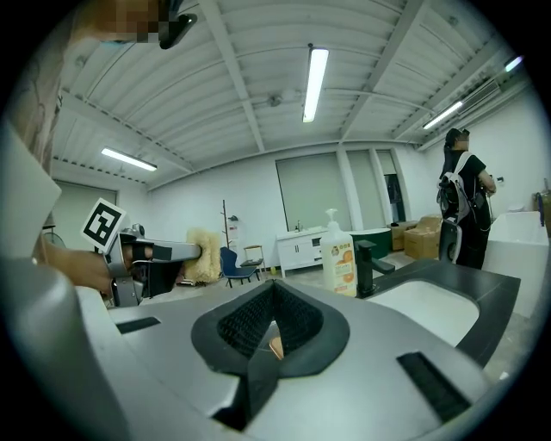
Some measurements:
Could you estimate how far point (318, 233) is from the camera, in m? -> Roughly 2.381 m.
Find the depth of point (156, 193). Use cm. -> Roughly 325.4 cm.
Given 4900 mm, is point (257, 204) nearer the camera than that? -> Yes.
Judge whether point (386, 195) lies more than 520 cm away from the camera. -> No.
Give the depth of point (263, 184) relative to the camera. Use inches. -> Roughly 119.4 in.
